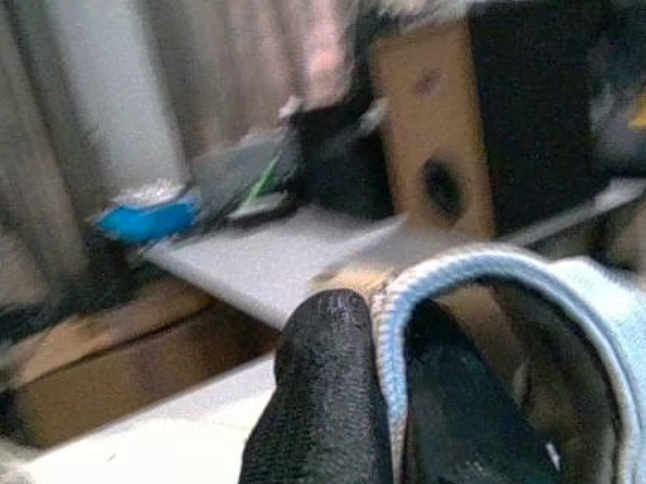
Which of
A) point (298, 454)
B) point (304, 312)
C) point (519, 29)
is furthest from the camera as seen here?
point (519, 29)

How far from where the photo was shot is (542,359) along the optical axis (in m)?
0.084

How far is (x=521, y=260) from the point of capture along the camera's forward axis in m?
0.073

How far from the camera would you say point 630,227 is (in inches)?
39.85

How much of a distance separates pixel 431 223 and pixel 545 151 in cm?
20.6

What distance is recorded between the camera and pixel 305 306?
0.085 metres

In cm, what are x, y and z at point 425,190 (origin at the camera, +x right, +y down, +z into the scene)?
(16.3, -8.1, 97.6)

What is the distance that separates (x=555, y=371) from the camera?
0.275ft

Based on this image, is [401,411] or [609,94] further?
[609,94]

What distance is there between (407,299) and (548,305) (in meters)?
0.018

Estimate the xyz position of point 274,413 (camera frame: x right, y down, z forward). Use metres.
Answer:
(-0.006, 0.020, 0.068)

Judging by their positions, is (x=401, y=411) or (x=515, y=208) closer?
(x=401, y=411)

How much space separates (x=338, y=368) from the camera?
0.068m

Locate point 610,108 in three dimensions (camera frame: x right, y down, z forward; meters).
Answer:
(0.493, -0.229, 1.038)

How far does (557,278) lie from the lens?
72mm

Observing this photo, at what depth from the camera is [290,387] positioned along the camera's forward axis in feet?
0.227

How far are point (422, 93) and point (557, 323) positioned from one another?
0.885 metres

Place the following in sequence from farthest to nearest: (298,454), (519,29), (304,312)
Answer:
(519,29), (304,312), (298,454)

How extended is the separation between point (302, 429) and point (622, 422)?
4.4 centimetres

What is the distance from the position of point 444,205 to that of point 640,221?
342 millimetres

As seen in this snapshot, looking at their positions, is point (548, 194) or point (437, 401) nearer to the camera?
point (437, 401)

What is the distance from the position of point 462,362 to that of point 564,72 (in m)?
0.926

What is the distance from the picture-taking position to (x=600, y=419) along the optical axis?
0.263 feet
